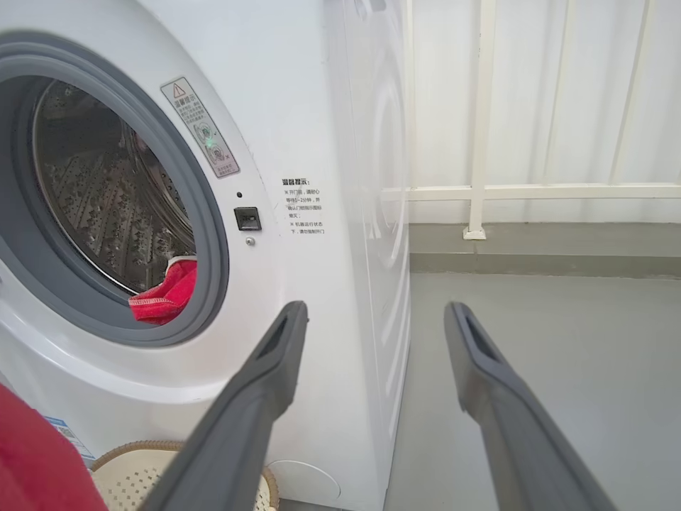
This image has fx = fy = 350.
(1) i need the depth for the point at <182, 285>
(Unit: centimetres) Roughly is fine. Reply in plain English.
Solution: In this image, the depth of the point at <182, 285> is roughly 43 cm.
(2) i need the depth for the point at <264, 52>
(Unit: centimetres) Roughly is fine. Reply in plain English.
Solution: In this image, the depth of the point at <264, 52> is roughly 23 cm.
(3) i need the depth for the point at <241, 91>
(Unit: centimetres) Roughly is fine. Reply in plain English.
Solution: In this image, the depth of the point at <241, 91> is roughly 24 cm.
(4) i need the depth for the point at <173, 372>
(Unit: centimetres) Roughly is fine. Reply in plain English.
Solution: In this image, the depth of the point at <173, 372> is roughly 45 cm.
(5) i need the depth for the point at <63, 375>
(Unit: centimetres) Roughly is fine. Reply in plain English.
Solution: In this image, the depth of the point at <63, 375> is roughly 49 cm.
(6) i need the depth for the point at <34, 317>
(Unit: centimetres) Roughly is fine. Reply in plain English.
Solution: In this image, the depth of the point at <34, 317> is roughly 47 cm.
